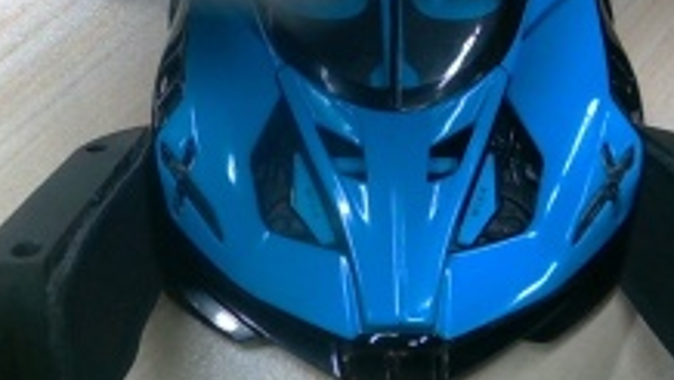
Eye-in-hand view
est. distance the spot at (437, 223) to the spot at (106, 159) (inches): 1.6
the spot at (437, 223) camera range (inches): 3.2
depth reading for the spot at (341, 356) (inches): 3.2
the spot at (403, 118) distance to camera (inches): 3.3
the spot at (168, 196) distance from viewpoint (inches): 3.3
the spot at (119, 211) depth (inches): 3.0
viewer distance to the spot at (106, 159) (inches): 3.2
